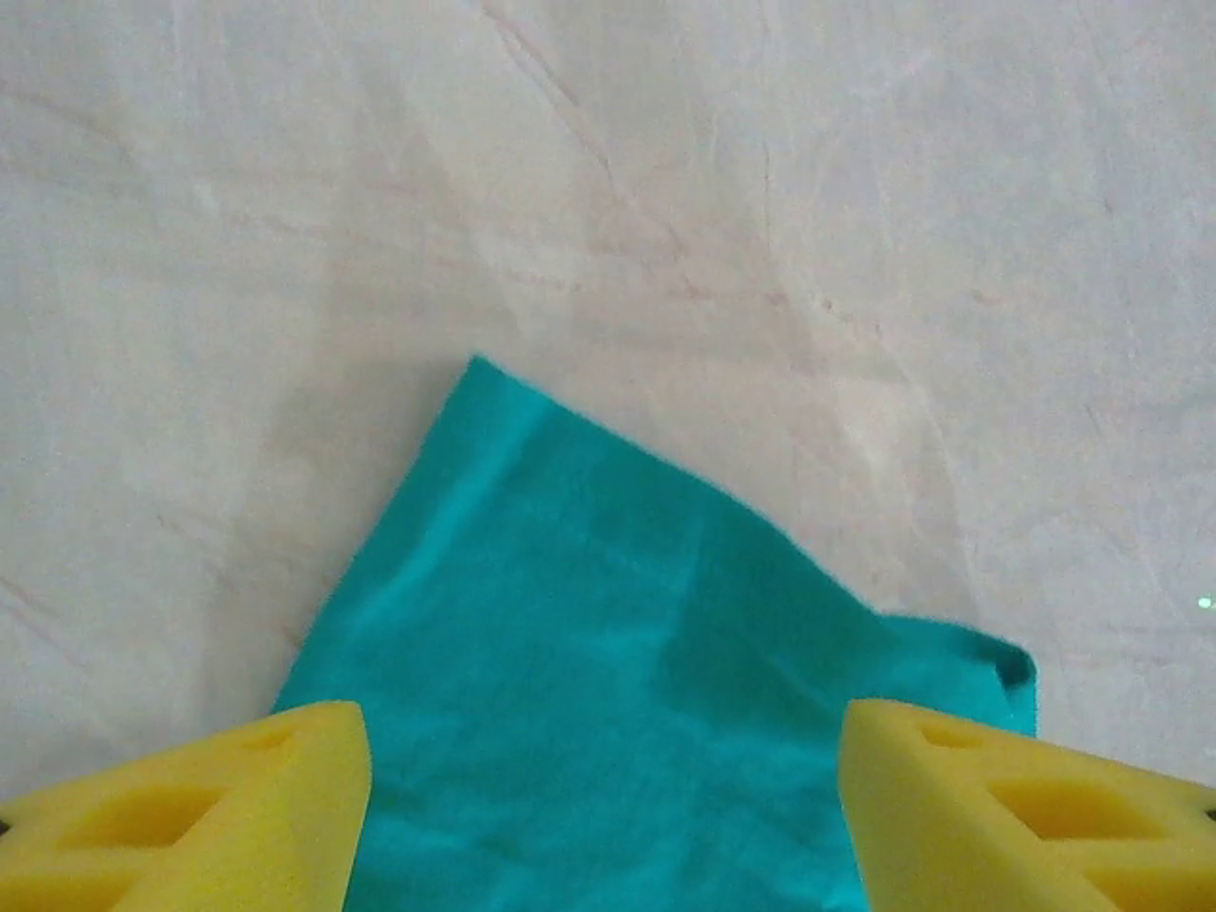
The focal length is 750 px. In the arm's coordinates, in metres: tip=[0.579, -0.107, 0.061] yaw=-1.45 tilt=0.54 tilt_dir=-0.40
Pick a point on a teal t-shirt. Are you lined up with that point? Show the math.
Teal t-shirt: pixel (601, 669)
Going straight down, the gripper lands at: (551, 678)
Error right in the picture ≈ 0.008 m
Error up in the picture ≈ 0.001 m
Picture right, in the arm's axes = (cos(yaw), sin(yaw)) = (cos(-1.45), sin(-1.45)) = (0.121, -0.993)
Picture up, in the arm's axes = (-sin(yaw), cos(yaw)) = (0.993, 0.121)
Move = error right · picture right + error up · picture up = 0.008 · (0.121, -0.993) + 0.001 · (0.993, 0.121) = (0.002, -0.008) m
Goal = tip + move = (0.579, -0.107) + (0.002, -0.008) = (0.581, -0.115) m
Length of the move = √(0.002² + (-0.008)²) = 0.008 m
Lined up (within 0.02 m)? 0.008 < 0.02, so yes
